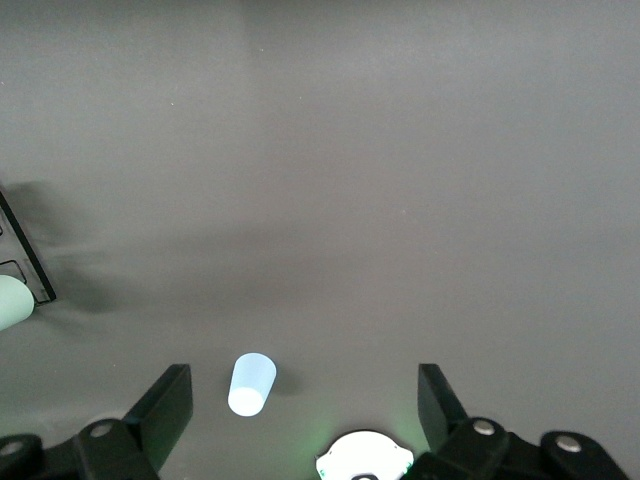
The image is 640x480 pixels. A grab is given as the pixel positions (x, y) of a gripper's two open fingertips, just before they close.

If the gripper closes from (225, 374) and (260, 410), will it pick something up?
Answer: Yes

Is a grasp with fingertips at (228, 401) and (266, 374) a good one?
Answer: Yes

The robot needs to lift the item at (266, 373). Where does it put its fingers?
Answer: [[226, 382], [273, 394]]

